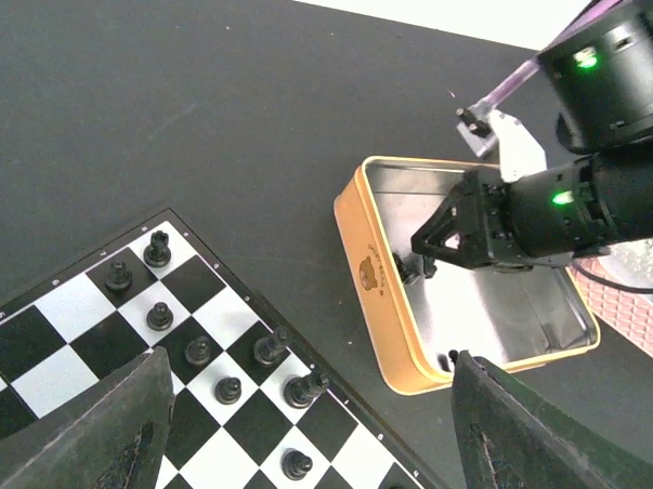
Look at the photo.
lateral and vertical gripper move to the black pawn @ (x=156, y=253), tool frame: 0.103 m left, 0.060 m down
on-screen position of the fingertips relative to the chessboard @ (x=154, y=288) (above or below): below
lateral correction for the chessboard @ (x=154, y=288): left
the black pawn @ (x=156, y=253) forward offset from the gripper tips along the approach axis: 0.168 m
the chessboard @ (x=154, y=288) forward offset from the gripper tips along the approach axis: 0.156 m
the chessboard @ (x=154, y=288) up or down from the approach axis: down
